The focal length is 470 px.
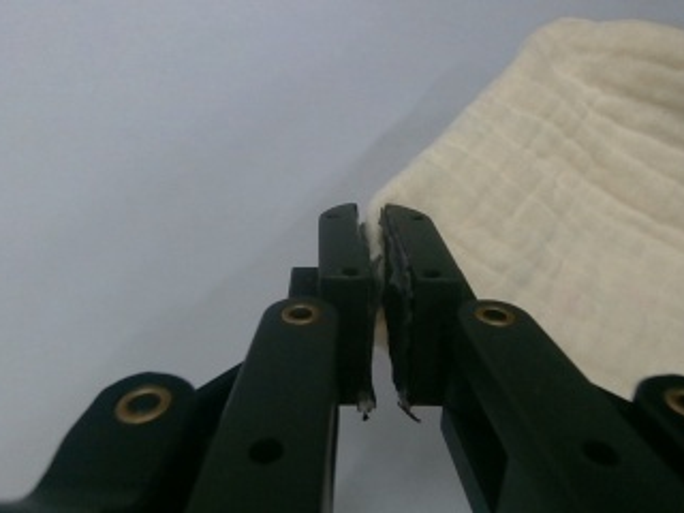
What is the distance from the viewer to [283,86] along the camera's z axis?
21.6 centimetres

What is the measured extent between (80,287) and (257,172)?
8.0 centimetres

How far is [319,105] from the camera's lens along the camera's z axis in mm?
212

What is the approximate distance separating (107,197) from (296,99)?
0.092m

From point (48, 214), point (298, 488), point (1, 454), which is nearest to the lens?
point (298, 488)

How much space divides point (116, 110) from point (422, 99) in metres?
0.138

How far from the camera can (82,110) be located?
0.202 m

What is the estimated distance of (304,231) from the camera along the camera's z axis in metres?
0.181

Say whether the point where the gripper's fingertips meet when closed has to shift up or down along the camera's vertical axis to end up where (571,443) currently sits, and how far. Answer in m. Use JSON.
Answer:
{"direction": "down", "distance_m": 0.019}

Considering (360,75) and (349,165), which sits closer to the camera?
(349,165)

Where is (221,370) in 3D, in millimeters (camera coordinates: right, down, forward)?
(-40, 38, 153)

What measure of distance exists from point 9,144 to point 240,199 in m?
0.101

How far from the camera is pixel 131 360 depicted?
153 millimetres

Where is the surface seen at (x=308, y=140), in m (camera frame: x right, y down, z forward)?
(-0.015, -0.051, 0.202)

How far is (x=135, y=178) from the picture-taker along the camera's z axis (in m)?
0.187

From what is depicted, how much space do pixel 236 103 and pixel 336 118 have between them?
0.151 feet

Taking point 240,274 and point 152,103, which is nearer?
point 240,274

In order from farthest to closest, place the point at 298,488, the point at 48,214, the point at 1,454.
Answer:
the point at 48,214 → the point at 1,454 → the point at 298,488

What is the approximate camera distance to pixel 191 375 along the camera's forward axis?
0.152m

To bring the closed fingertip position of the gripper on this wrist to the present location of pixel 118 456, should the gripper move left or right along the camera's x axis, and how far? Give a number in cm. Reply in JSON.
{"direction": "left", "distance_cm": 3.5}

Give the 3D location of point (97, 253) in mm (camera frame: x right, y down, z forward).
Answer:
(-91, -1, 171)

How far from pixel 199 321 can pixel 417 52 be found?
169 mm

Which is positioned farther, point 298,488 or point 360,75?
point 360,75

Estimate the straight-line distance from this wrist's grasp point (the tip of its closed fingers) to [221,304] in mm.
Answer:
76

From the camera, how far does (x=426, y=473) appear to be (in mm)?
142

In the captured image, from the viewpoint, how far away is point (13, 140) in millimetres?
192

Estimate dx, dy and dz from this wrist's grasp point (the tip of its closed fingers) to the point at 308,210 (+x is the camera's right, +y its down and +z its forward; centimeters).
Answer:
(-2.3, -2.0, 7.4)
